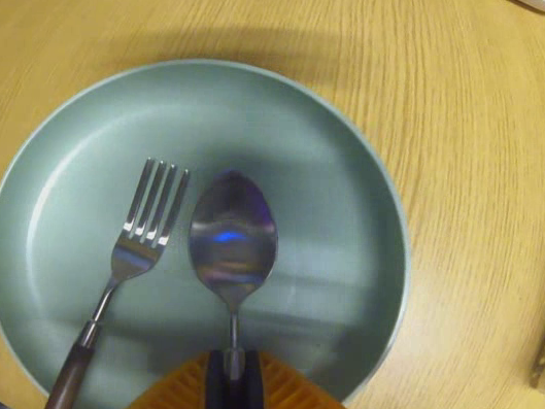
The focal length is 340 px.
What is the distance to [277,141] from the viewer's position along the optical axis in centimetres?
16.7

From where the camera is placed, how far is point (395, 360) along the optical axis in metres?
0.150

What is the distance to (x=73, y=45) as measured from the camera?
0.198 meters

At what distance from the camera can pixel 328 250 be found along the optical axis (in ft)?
0.516

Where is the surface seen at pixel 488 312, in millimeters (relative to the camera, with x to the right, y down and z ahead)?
(125, 67, 154)

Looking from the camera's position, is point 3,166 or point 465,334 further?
point 3,166

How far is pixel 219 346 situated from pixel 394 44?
0.235 m

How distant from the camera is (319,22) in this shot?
0.654 feet

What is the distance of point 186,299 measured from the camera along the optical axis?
0.153 m

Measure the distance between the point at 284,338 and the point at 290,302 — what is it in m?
0.020

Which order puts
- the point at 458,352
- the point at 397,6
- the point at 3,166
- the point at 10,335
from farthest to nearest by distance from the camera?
the point at 397,6 > the point at 3,166 > the point at 458,352 > the point at 10,335

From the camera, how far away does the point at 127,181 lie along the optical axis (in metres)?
0.165

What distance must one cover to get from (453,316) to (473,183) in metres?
0.086

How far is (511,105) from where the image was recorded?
187mm

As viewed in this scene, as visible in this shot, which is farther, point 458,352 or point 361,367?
point 458,352

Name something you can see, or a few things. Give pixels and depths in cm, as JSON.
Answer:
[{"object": "pale green plate", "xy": [65, 181], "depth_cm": 16.1}, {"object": "fork", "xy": [131, 254], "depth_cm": 15.5}, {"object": "round wooden table", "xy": [477, 149], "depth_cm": 17.7}, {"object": "spoon", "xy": [234, 237], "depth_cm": 14.6}]

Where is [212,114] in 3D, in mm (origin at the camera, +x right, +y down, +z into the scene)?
(-30, -54, 169)

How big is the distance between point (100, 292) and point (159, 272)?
3.5 centimetres
